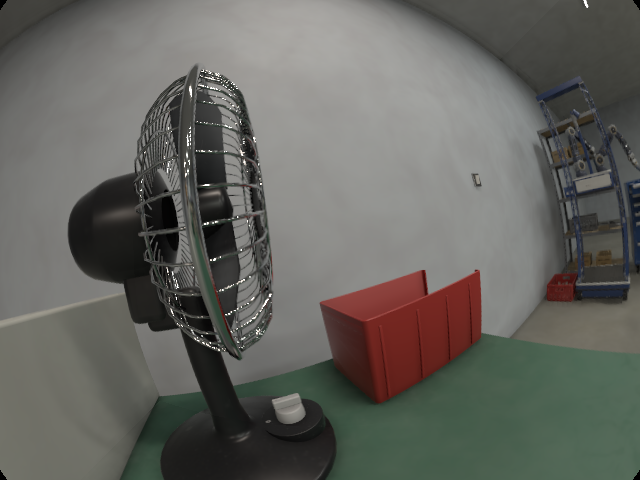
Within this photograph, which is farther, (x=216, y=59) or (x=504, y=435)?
(x=216, y=59)

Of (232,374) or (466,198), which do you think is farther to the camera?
(466,198)

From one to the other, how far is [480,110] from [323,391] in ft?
7.135

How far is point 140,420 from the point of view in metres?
0.201

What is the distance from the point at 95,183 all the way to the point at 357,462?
3.478 feet

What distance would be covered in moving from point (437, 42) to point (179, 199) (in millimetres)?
2348

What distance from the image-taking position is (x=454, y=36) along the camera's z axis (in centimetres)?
161.6

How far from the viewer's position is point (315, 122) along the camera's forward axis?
904 millimetres

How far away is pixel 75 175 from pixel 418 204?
1503 mm

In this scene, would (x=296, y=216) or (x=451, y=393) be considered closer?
(x=451, y=393)

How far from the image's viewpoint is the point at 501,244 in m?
1.303

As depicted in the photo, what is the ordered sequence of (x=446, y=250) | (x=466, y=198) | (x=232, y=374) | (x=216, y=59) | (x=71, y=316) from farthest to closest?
1. (x=466, y=198)
2. (x=446, y=250)
3. (x=216, y=59)
4. (x=232, y=374)
5. (x=71, y=316)

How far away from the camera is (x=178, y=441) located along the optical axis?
0.552 ft

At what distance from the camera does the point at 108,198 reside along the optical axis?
134 mm

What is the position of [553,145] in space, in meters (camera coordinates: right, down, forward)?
(4.184, -1.693, 2.528)

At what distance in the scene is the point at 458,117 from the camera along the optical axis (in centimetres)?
128.6

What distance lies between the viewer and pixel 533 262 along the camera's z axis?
5.013 ft

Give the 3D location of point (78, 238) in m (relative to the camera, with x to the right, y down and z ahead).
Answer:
(-0.198, -0.001, 0.123)

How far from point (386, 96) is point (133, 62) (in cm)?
129.6

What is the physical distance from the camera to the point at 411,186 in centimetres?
104.0

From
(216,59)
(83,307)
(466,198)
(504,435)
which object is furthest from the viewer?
(466,198)

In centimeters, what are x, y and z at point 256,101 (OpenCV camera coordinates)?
(-25.7, -56.1, 82.7)

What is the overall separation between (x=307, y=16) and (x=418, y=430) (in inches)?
68.44
